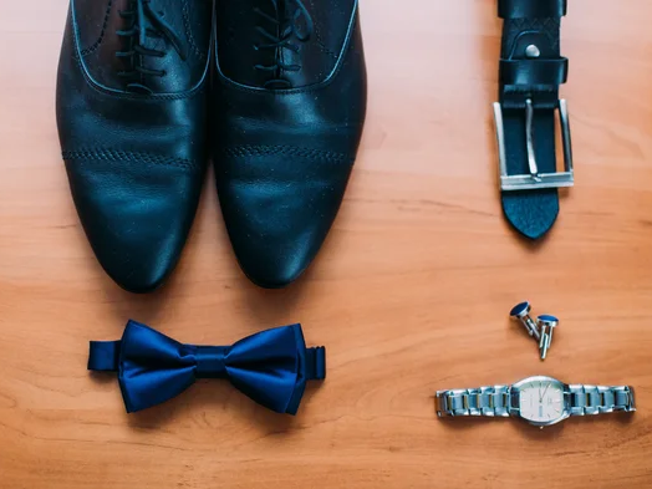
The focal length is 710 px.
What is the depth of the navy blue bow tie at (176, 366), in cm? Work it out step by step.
Endpoints: (88, 366), (325, 367)
Actual size ≈ 21.7 cm
Apparent size = √((325 − 88)² + (367 − 366)²) = 237 px
Distance from the camera = focal length × actual size / apparent size = 710 × 21.7 / 237 = 65.0 cm
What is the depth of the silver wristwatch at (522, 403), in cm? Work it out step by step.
Endpoints: (435, 401), (635, 401)
Actual size ≈ 19.7 cm
Apparent size = 635 − 435 = 200 px
Distance from the camera = focal length × actual size / apparent size = 710 × 19.7 / 200 = 69.9 cm
